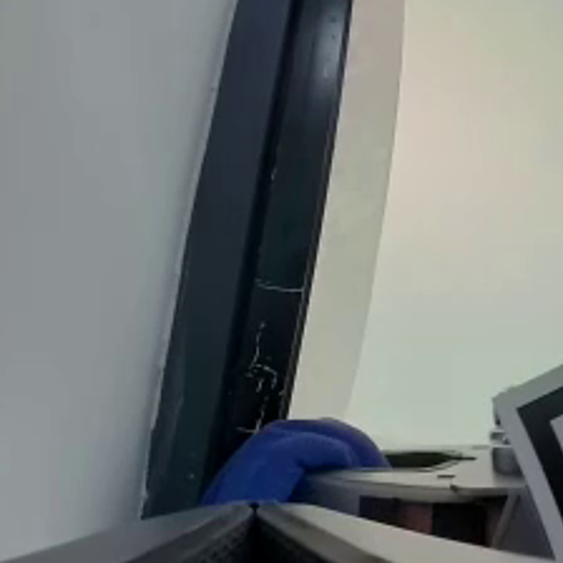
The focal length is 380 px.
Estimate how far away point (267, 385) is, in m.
0.241
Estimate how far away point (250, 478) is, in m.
0.164
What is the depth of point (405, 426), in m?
0.319
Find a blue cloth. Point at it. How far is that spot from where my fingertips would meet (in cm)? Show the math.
Where the fingertips would meet: pixel (279, 490), depth: about 11.0 cm
Blue cloth: pixel (277, 458), depth: about 16.8 cm
Forward = object depth - fingertip depth = 16.8 - 11.0 = 5.8 cm
Right of the fingertips: about 0.3 cm
Down from the fingertips: about 1.2 cm
Total distance = sqrt(forward^2 + right^2 + down^2) = sqrt(5.8^2 + 0.3^2 + 1.2^2) = 5.9 cm
